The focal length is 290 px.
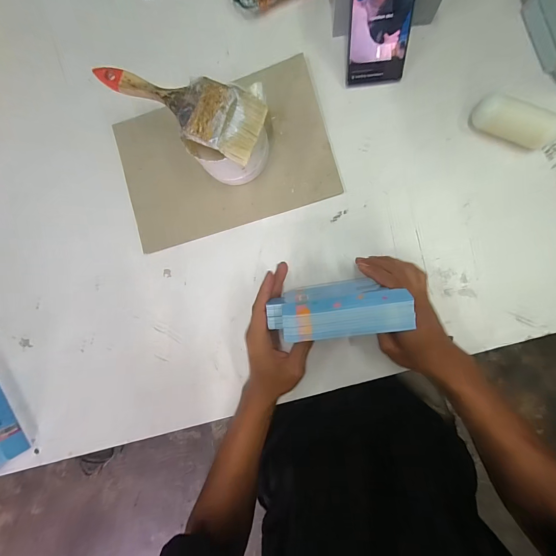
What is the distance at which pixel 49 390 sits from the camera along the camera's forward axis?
460 millimetres

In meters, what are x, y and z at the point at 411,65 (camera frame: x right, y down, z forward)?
(0.187, -0.298, 0.401)

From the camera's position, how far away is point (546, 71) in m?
0.38

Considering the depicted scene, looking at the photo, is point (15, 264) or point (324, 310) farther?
point (15, 264)

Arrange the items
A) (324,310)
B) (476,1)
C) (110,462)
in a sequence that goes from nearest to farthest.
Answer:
(324,310) < (476,1) < (110,462)

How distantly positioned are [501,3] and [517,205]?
0.28m

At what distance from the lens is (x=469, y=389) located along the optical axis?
0.33 meters

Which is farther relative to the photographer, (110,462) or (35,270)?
(110,462)

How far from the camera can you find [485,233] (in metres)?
0.38

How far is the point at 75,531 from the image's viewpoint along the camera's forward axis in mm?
1191

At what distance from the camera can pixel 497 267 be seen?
1.245 ft

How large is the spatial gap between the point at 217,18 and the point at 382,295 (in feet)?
1.59

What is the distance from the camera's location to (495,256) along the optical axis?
1.248ft

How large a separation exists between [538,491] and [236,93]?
54.6 cm

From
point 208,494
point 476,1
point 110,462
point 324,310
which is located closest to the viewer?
point 324,310

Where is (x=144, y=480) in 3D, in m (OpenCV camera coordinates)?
(-0.537, 0.814, 1.147)

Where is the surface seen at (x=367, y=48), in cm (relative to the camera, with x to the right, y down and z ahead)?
(11.6, -30.0, 37.3)

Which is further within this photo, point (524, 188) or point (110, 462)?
point (110, 462)

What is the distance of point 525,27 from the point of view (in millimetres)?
387

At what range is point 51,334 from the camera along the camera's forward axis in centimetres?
46.0

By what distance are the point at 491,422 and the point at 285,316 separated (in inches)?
10.25

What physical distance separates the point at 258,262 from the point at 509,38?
1.517 ft

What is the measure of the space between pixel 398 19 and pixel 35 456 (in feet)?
2.66
